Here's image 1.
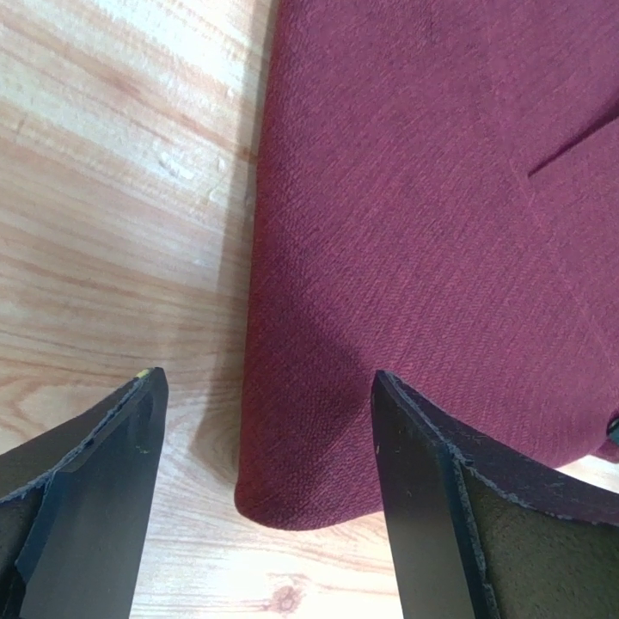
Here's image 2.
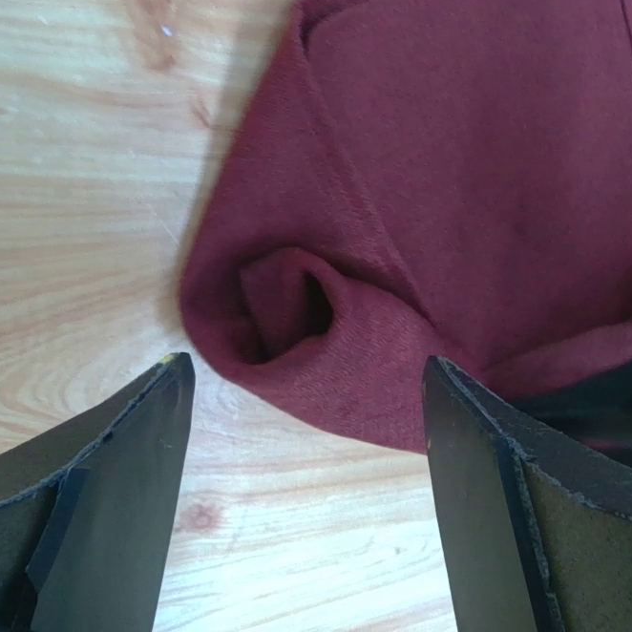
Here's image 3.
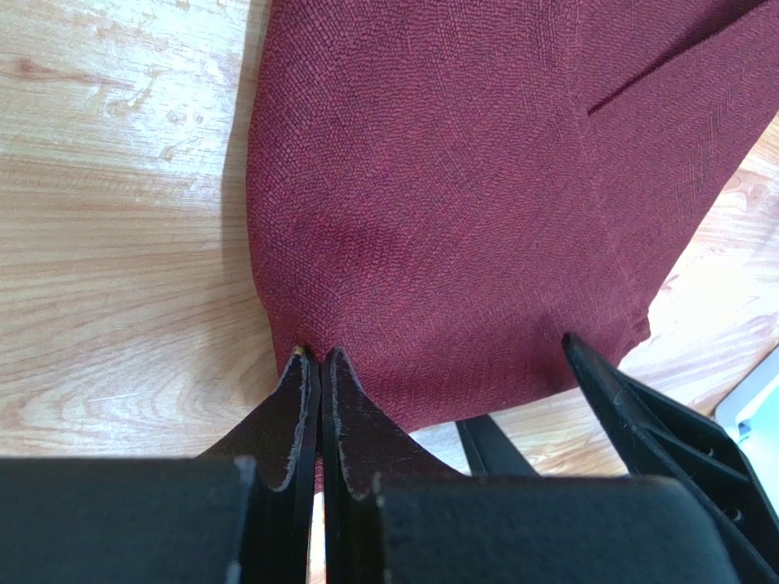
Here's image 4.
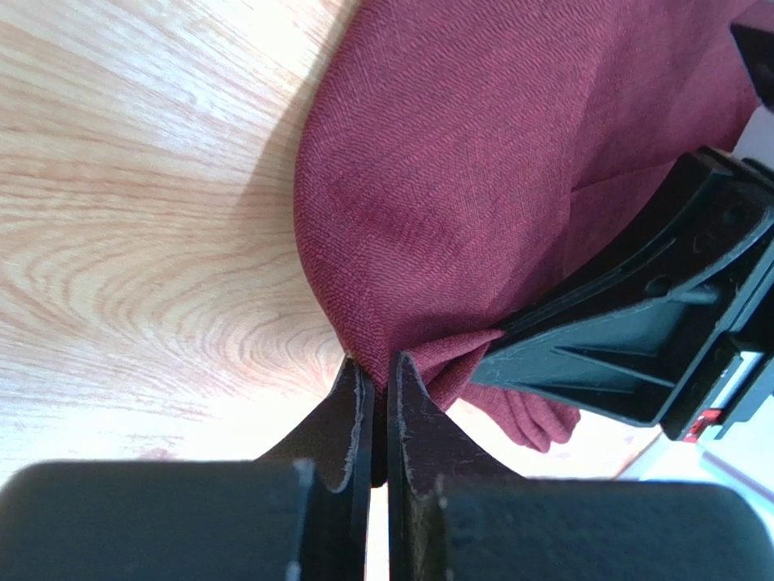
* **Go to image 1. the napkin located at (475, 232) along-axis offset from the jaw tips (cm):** 7.1
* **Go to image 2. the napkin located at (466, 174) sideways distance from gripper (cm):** 6.3 to the right
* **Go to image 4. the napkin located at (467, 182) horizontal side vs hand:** right
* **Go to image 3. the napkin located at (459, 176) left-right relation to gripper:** right
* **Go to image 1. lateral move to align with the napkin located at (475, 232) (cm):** 7.4 to the right
